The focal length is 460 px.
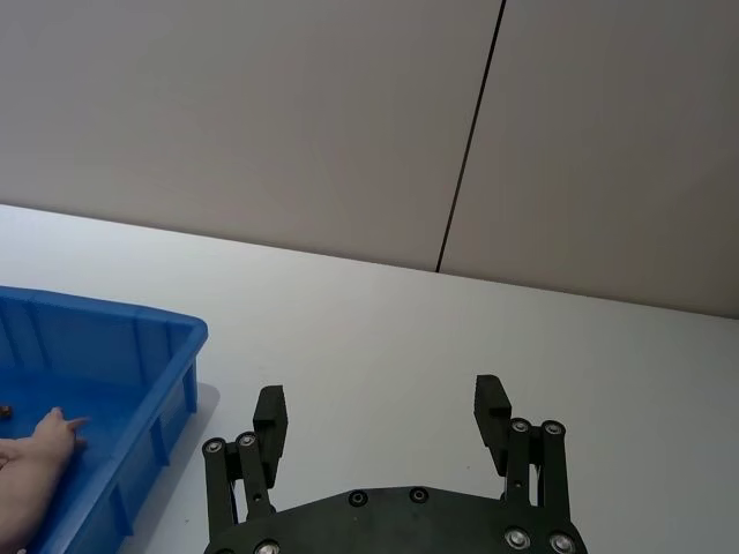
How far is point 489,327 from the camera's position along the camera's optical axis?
49.4 centimetres

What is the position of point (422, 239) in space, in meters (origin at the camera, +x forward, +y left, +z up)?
(0.570, -0.069, 0.048)

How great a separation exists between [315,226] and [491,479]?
356mm

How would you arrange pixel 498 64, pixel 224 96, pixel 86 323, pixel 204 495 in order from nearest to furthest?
pixel 204 495 → pixel 86 323 → pixel 498 64 → pixel 224 96

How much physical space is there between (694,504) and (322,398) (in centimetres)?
29.1

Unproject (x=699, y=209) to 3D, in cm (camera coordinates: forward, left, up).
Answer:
(52.0, -38.4, 7.9)

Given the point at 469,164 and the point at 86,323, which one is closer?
the point at 86,323

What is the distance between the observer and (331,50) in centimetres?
46.9

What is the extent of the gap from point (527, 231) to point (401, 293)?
0.176 metres

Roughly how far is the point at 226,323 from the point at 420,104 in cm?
30.6

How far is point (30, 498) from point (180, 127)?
40.4cm

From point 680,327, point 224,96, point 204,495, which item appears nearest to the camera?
point 204,495

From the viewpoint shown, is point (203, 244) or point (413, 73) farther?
point (203, 244)

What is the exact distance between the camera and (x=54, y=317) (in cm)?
31.7

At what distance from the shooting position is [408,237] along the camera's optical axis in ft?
1.869

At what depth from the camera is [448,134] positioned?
503mm

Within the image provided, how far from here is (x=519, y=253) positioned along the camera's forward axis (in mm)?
570

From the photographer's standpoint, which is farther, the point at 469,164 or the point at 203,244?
the point at 203,244

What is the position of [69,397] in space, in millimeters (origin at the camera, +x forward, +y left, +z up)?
(330, 217, -88)

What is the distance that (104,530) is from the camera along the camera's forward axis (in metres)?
0.226

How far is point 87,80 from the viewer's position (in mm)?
500

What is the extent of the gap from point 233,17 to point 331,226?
248 millimetres

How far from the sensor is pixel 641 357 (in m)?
0.487
